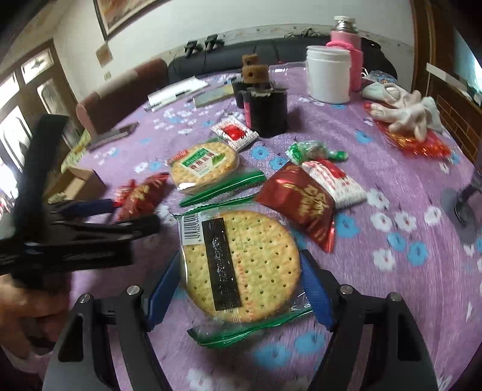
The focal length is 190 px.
Input: If the screen darkens row by row starting at the top, which of the round cracker pack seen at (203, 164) or the white jar goes dark first?
a) the round cracker pack
b) the white jar
Output: b) the white jar
Input: Should I tell a person facing the camera to turn to their left from the white jar to find the round cracker pack?
a) yes
b) no
Output: b) no
Input: Consider two statements: the white jar is to the right of the round cracker pack, and the white jar is to the left of the round cracker pack. Which statement fails, the first claim or the second claim?
a) the first claim
b) the second claim
Output: b) the second claim
Input: Which side of the photo, top or bottom, should a crop start from so that the round cracker pack disappears before the white jar?
a) bottom
b) top
Output: a) bottom
